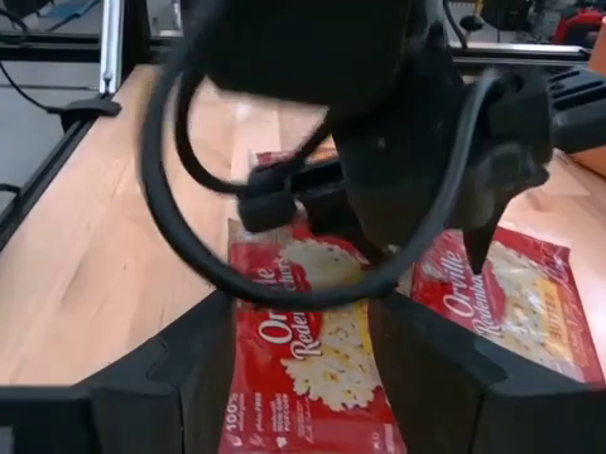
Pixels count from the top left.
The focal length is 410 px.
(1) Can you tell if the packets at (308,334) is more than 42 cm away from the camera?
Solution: nope
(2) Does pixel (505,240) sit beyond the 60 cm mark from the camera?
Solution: nope
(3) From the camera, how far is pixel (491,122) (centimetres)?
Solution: 14.5 cm
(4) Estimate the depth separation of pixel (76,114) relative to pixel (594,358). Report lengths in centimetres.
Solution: 18.9 cm
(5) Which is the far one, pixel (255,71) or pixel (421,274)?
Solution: pixel (421,274)
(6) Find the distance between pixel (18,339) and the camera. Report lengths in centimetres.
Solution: 20.7 cm
